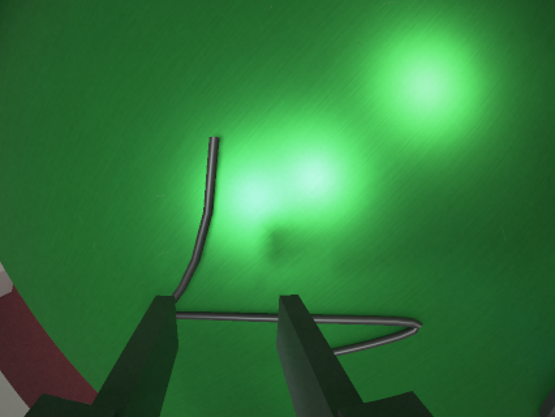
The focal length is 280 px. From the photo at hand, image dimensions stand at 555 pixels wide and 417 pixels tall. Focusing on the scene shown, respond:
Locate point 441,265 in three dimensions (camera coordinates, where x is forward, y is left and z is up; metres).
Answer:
(0.157, -0.104, -0.033)

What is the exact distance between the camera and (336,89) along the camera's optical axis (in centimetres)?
15.1

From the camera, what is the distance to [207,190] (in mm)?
170

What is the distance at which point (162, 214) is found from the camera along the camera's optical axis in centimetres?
18.6

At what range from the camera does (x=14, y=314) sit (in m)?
1.531

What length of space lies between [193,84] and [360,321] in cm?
18.4

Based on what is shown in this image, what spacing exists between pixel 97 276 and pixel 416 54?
29.5 cm

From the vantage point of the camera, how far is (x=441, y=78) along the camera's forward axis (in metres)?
0.138

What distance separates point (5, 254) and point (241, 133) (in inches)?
14.01

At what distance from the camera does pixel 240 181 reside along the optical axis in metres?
0.171

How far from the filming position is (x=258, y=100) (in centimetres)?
16.0

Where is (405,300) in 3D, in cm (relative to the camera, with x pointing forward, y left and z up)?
(16.5, -8.4, -5.7)

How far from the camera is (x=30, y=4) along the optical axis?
17.4 cm

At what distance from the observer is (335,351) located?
0.174 m

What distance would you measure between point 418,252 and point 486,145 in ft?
0.258

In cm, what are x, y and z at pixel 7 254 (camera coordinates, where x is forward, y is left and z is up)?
(24.5, 34.7, -5.8)
